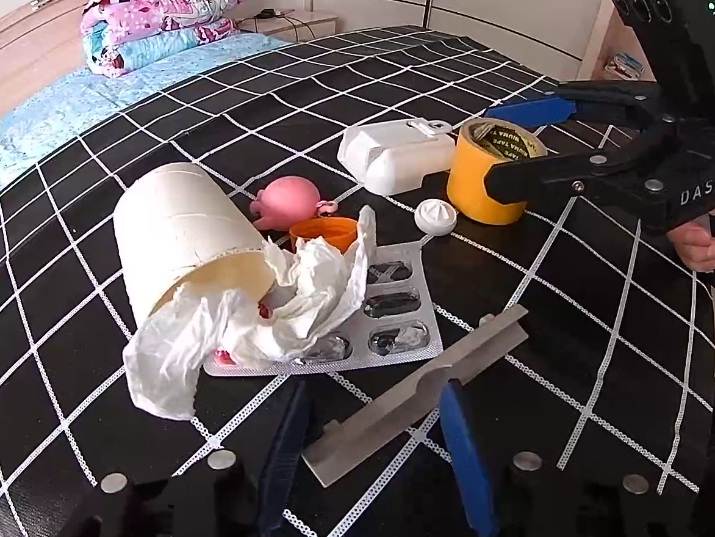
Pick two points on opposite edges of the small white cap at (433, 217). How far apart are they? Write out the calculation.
True size: about 2.1 cm
Opposite edges: (414, 217), (456, 217)
Size in pixels = 456 - 414 = 42 px
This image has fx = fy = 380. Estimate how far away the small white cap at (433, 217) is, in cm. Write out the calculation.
Distance from the camera = focal length * true size / size in pixels = 380 * 2.1 / 42 = 19.0 cm
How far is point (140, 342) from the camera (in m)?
0.082
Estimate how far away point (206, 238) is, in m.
0.120
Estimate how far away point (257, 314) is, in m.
0.106
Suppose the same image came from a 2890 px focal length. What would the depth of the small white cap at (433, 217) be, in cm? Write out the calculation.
Distance from the camera = focal length * true size / size in pixels = 2890 * 2.1 / 42 = 144.5 cm
